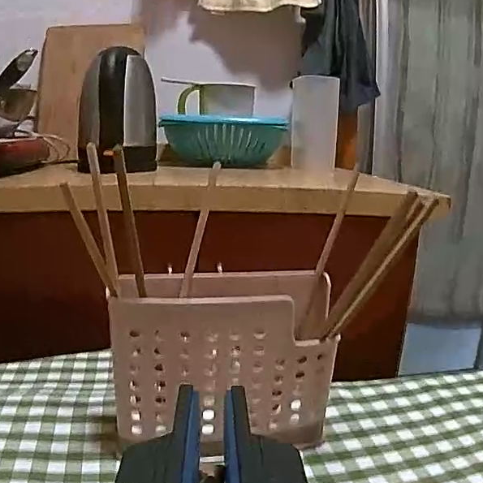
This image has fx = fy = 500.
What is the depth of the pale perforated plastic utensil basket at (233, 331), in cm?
39.8
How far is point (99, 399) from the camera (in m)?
0.49
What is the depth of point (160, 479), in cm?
8.8
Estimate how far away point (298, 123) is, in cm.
105.7
